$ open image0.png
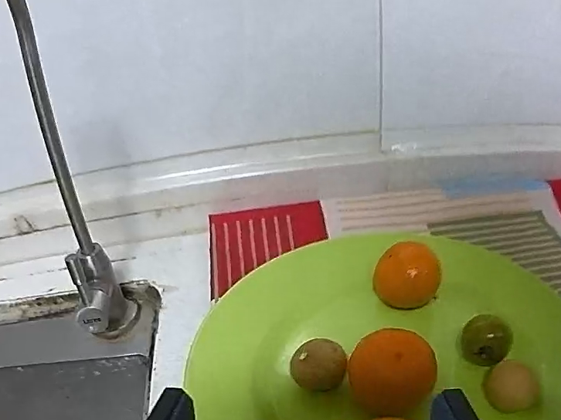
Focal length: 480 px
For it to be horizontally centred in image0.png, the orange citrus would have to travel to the left.
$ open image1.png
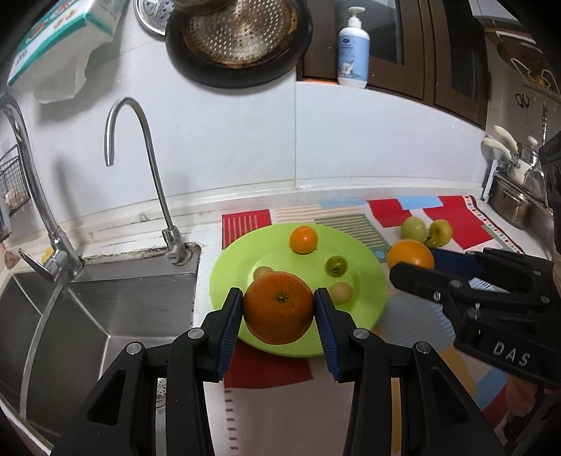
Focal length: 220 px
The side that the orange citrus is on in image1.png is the right.
